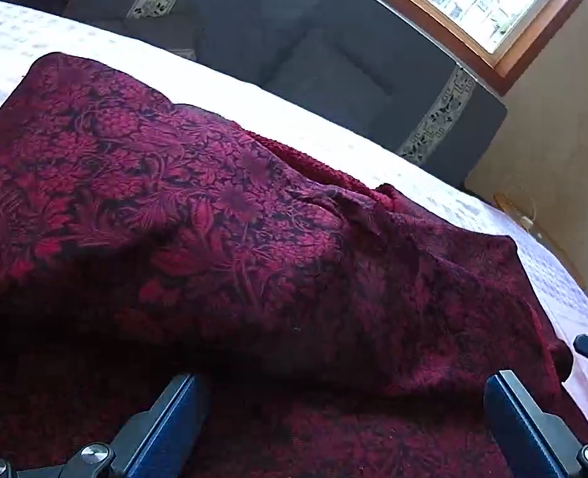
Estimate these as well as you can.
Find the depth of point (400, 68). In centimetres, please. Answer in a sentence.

Point (400, 68) sits 113.4 centimetres from the camera.

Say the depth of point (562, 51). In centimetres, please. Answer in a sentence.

Measured from the camera, point (562, 51) is 127.3 centimetres away.

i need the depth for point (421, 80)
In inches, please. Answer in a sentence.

Point (421, 80) appears at a camera distance of 45.7 inches.

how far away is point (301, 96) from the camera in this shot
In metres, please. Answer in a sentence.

The camera is separated from point (301, 96) by 1.053 metres.

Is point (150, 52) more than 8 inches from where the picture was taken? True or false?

true

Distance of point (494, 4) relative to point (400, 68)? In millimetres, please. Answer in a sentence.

distance from point (400, 68) to point (494, 4) is roughly 734 millimetres

